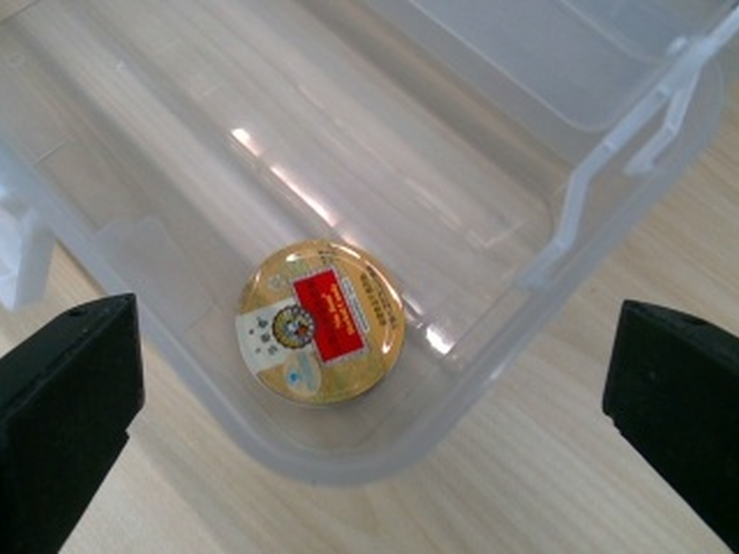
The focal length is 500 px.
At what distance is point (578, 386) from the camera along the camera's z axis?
0.239m

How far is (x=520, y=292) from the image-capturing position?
0.252 m

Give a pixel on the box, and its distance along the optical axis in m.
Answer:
[342,469], 0.214 m

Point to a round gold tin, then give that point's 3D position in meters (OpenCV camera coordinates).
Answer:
(319, 319), at (-0.021, 0.017, 0.204)

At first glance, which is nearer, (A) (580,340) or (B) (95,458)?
(B) (95,458)

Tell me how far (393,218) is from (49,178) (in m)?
0.178

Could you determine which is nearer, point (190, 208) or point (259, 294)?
point (259, 294)

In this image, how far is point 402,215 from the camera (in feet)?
0.846

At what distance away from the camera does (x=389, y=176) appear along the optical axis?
0.265 metres

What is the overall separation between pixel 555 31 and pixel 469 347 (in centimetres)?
20.3

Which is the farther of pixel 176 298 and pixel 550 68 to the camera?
pixel 550 68

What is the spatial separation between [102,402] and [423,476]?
6.73 inches

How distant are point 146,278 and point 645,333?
210mm

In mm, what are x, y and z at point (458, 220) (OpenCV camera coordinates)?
(44, -29, 261)

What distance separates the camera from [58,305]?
0.729 feet

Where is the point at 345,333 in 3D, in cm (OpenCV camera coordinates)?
(-1.0, 2.3, 20.4)

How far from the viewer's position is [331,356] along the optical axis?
0.202 metres

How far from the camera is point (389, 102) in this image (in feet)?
0.919

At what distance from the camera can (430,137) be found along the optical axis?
275 mm
